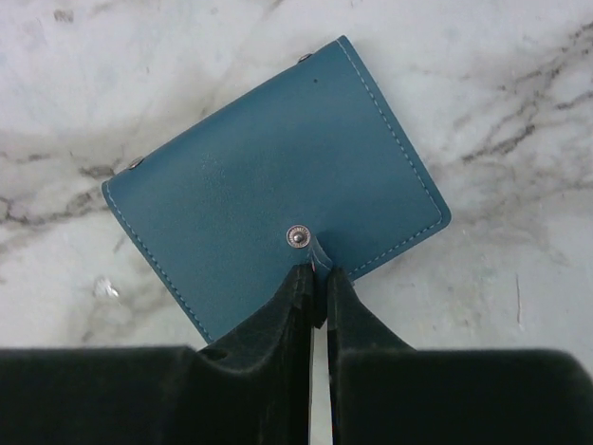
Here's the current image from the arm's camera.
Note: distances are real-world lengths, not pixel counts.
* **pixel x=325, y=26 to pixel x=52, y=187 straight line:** 125 millimeters.
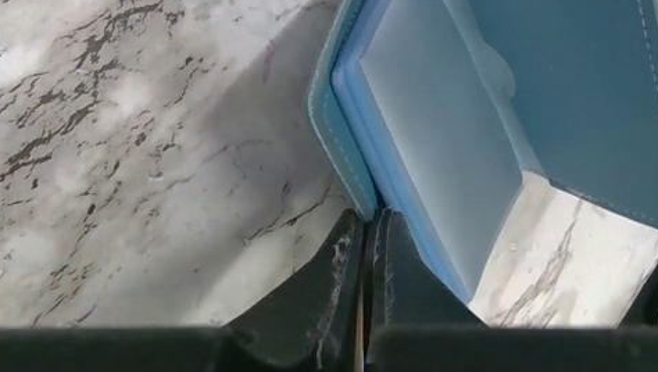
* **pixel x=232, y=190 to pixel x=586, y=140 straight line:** 102 millimeters.
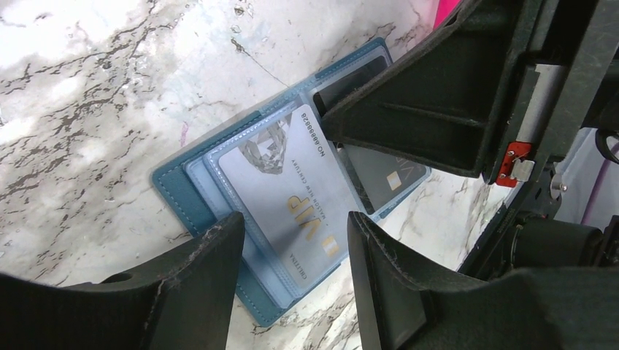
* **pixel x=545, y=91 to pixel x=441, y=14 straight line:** 142 millimeters.
